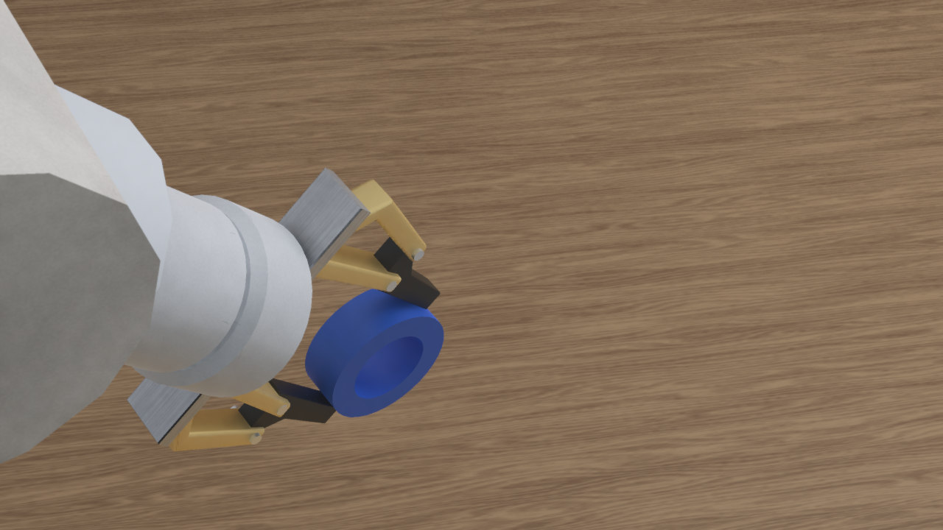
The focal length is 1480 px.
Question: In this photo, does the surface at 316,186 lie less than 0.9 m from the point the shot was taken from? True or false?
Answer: True

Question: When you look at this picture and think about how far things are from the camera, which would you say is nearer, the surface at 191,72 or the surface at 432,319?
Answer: surface at 432,319

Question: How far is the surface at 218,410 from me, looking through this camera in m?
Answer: 0.5

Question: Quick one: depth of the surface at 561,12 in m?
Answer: 2.2

